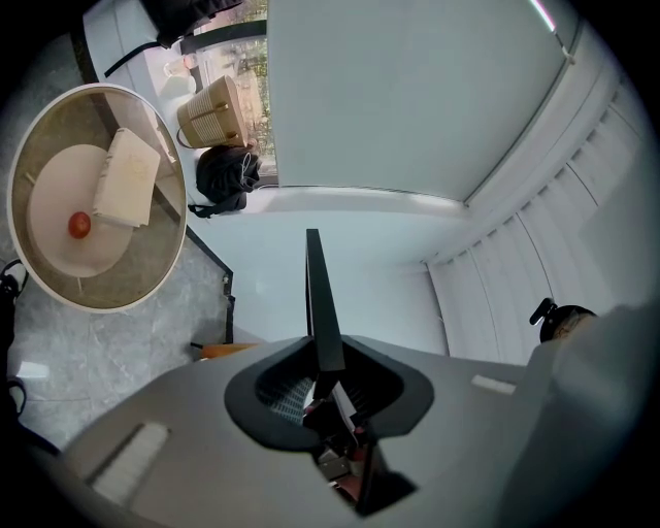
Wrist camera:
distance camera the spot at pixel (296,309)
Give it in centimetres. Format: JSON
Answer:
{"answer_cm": 166.0}
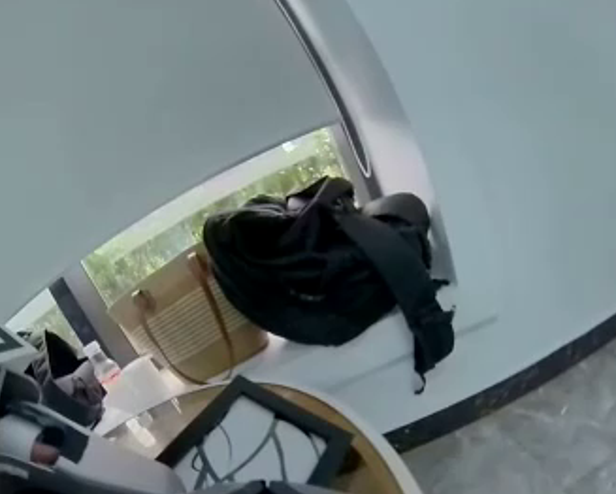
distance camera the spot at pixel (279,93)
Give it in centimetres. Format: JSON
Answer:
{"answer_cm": 66.8}
